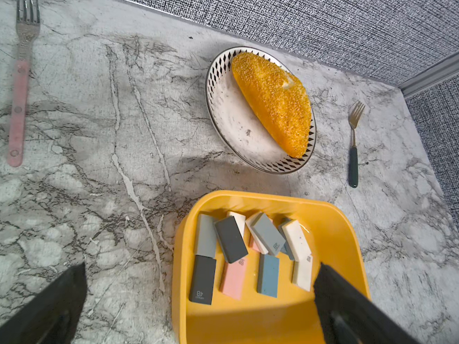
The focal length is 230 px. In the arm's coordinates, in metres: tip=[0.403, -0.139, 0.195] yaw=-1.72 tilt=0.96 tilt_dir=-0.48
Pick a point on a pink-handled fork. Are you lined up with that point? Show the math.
Pink-handled fork: at (19, 90)
Spot straight below the gripper: (125, 262)
Offset right in the picture ≈ -0.131 m
Offset up in the picture ≈ 0.159 m
Picture right, in the arm's axes = (cos(yaw), sin(yaw)) = (cos(-1.72), sin(-1.72)) = (-0.149, -0.989)
Picture up, in the arm's axes = (-sin(yaw), cos(yaw)) = (0.989, -0.149)
Move = offset right × picture right + offset up × picture up = -0.131 × (-0.149, -0.989) + 0.159 × (0.989, -0.149) = (0.177, 0.106) m
Target = tip + move = (0.403, -0.139) + (0.177, 0.106) = (0.580, -0.033) m
Distance to move = √(0.177² + 0.106²) = 0.206 m
Lined up (within 0.02 m)? 0.206 ≥ 0.02, so no
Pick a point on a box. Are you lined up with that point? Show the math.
Box: at (270, 322)
Spot straight below the gripper: (125, 262)
Offset right in the picture ≈ 0.177 m
Offset up in the picture ≈ -0.063 m
Picture right, in the arm's axes = (cos(yaw), sin(yaw)) = (cos(-1.72), sin(-1.72)) = (-0.149, -0.989)
Picture up, in the arm's axes = (-sin(yaw), cos(yaw)) = (0.989, -0.149)
Move = offset right × picture right + offset up × picture up = 0.177 × (-0.149, -0.989) + (-0.063) × (0.989, -0.149) = (-0.089, -0.166) m
Target = tip + move = (0.403, -0.139) + (-0.089, -0.166) = (0.314, -0.305) m
Distance to move = √((-0.089)² + (-0.166)²) = 0.188 m
Lined up (within 0.02 m)? 0.188 ≥ 0.02, so no
